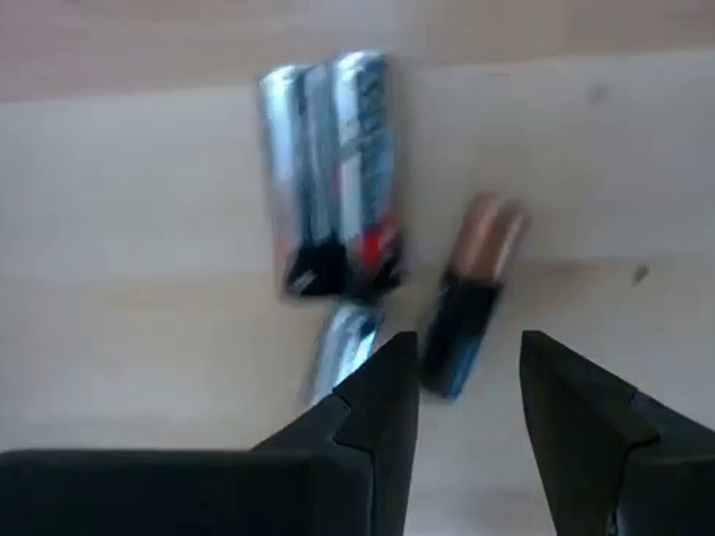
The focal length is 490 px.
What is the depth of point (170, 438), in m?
0.143
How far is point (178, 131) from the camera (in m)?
0.111
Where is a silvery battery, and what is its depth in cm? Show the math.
Position in the image: (370, 233)
Edge pixels: (356, 53), (375, 296)
Span in the image = √((375 − 356)² + (296 − 53)²) = 244 px
True span ≈ 5.3 cm
Depth = focal length × true span ÷ span in the image = 490 × 5.3 ÷ 244 = 10.6 cm
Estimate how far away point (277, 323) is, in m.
0.126
